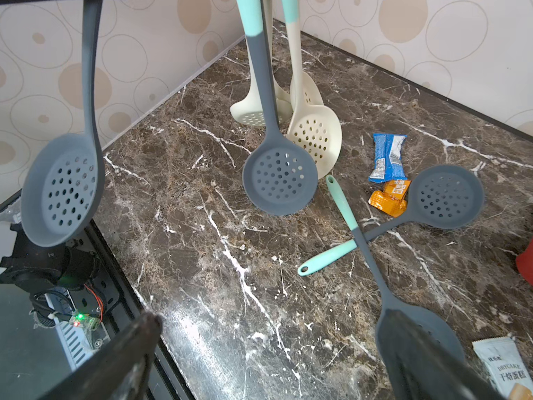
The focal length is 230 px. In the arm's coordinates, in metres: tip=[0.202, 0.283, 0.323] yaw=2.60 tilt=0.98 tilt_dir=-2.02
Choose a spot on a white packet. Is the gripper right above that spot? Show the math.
White packet: at (497, 353)
Where the gripper would land: (298, 327)
Offset right in the image ≈ 0.265 m
Offset up in the image ≈ -0.026 m
Image right, in the arm's axes = (cos(yaw), sin(yaw)) = (cos(2.60), sin(2.60)) = (-0.857, 0.516)
Image up, in the arm's axes = (-sin(yaw), cos(yaw)) = (-0.516, -0.857)
Move = offset right × image right + offset up × image up = 0.265 × (-0.857, 0.516) + (-0.026) × (-0.516, -0.857) = (-0.214, 0.159) m
Goal = tip + move = (0.202, 0.283) + (-0.214, 0.159) = (-0.012, 0.442) m
Distance to move = √((-0.214)² + 0.159²) = 0.267 m
Lined up (within 0.02 m)? 0.267 ≥ 0.02, so no
